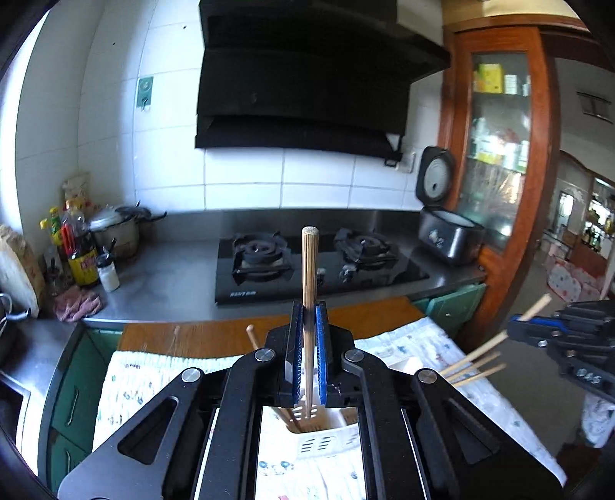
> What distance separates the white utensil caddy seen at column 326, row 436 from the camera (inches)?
8.0 in
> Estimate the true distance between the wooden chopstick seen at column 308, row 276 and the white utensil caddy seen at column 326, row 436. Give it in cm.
21.9 cm
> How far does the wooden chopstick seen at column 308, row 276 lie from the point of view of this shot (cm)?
10.7 cm
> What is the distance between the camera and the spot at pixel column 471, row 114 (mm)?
875 mm
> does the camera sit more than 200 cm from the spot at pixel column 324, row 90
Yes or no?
no
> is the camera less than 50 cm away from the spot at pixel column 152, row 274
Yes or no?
no
